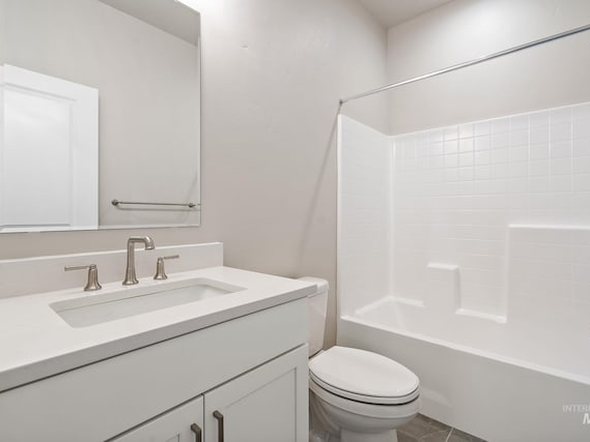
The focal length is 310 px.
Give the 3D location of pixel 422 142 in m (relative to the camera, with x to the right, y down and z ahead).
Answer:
(1.01, -0.62, 2.43)

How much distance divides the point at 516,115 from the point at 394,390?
1931 mm

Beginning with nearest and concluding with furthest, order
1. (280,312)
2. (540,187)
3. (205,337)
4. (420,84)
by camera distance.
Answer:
1. (205,337)
2. (280,312)
3. (540,187)
4. (420,84)

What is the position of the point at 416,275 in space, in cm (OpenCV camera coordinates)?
(95, 43, 242)

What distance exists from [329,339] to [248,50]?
65.8 inches

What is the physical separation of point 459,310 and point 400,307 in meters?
0.42

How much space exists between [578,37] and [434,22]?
3.07ft

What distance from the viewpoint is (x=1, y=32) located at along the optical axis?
0.87 m

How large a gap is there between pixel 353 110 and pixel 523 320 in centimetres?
177

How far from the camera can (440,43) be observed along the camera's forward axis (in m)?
2.39

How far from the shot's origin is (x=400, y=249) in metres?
2.51

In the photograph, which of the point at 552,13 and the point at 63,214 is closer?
the point at 63,214

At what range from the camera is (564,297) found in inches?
72.3

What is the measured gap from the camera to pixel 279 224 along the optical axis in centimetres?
163

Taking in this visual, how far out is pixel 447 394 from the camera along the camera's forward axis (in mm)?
1538

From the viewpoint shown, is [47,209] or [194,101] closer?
[47,209]

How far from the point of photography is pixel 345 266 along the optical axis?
6.72 feet

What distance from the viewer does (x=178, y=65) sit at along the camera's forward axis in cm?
124

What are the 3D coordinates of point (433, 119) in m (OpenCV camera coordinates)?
(1.09, -0.80, 2.43)

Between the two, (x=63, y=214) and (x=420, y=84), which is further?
(x=420, y=84)

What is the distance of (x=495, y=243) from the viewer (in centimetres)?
209

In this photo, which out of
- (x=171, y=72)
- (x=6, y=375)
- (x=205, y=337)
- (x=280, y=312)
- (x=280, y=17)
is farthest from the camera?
(x=280, y=17)

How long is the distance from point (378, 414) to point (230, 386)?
0.71 meters
